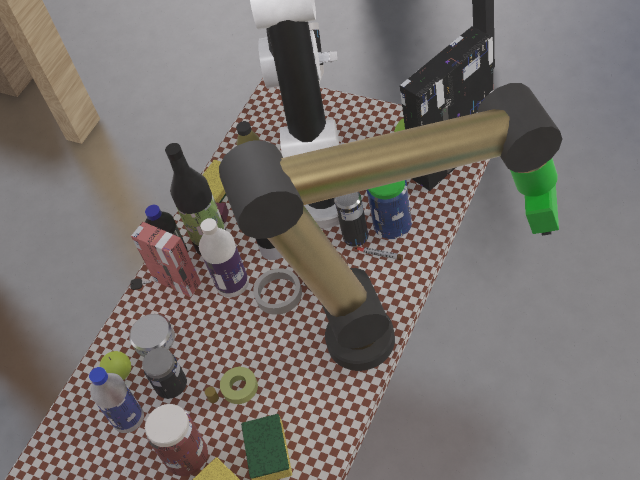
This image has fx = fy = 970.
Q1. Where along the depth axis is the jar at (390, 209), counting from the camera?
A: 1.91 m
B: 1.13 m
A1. A

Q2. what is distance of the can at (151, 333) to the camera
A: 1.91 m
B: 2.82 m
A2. A

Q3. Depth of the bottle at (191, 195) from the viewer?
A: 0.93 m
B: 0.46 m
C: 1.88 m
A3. C

